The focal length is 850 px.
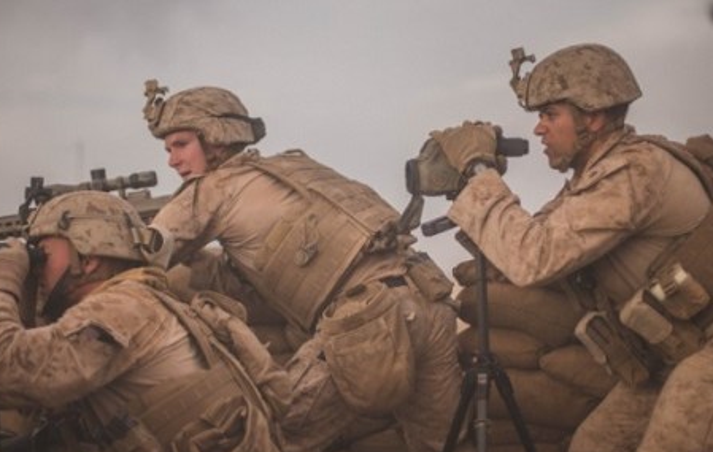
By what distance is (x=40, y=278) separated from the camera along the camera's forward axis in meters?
3.54

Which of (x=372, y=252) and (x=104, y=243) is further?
(x=372, y=252)

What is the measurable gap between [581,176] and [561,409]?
1.33m

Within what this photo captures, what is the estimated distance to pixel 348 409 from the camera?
4764 millimetres

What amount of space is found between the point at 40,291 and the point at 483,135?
2272mm

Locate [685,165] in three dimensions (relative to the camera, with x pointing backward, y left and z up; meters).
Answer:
(-3.87, -1.47, 0.27)

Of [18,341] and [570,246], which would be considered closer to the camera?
[18,341]

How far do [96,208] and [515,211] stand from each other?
1909 mm

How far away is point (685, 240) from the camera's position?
3747 millimetres

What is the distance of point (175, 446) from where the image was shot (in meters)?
2.99

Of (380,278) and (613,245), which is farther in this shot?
(380,278)

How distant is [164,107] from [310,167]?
3.76ft

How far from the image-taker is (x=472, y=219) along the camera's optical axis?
414 cm

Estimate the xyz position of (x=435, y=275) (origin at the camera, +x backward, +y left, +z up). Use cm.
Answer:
(-489, -45, -28)

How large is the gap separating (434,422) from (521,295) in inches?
34.1

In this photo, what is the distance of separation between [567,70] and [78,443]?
9.21ft

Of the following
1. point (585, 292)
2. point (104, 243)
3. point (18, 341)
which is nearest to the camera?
point (18, 341)

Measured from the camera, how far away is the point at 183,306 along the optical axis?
344 cm

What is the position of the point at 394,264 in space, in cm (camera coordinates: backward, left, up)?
(-490, -22, -22)

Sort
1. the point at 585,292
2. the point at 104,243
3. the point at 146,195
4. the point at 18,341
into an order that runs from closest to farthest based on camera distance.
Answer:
the point at 18,341 < the point at 104,243 < the point at 585,292 < the point at 146,195

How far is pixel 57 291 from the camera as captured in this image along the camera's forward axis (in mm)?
3473

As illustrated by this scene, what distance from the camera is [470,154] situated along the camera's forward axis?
434 cm

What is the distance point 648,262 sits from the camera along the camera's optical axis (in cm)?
386
